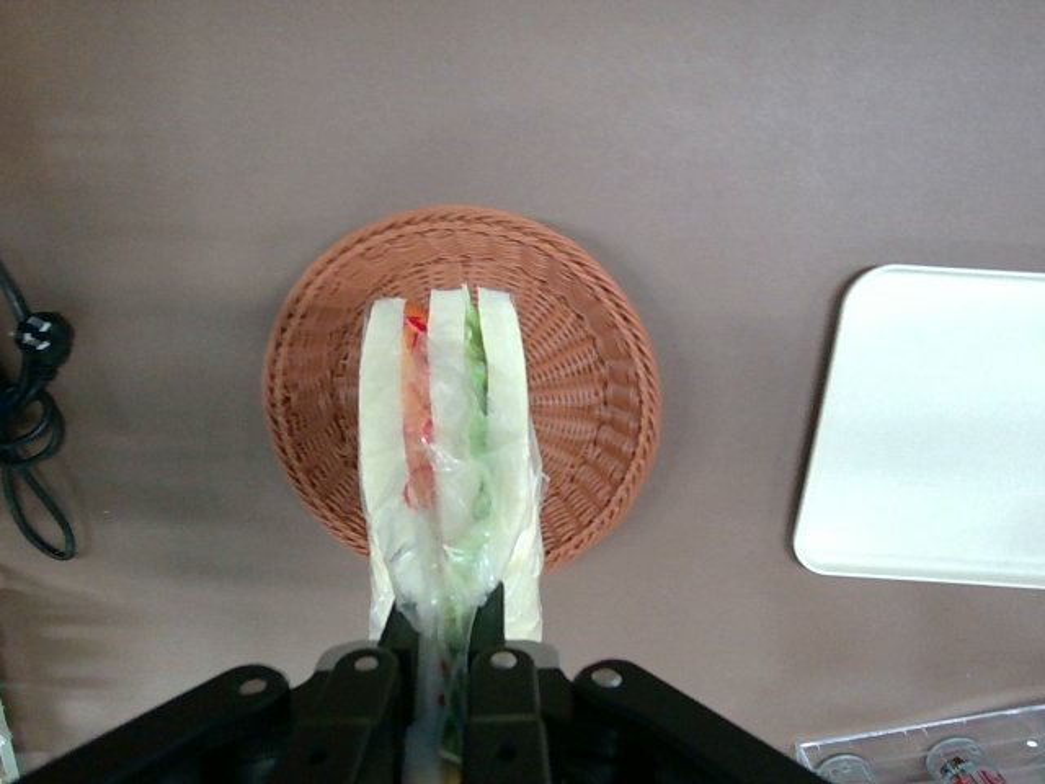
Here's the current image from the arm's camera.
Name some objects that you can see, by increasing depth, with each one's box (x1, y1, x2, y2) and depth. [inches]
1. brown wicker basket: [265, 206, 661, 568], 19.8 in
2. white rectangular tray: [795, 265, 1045, 588], 20.5 in
3. black power cable: [0, 260, 77, 560], 21.3 in

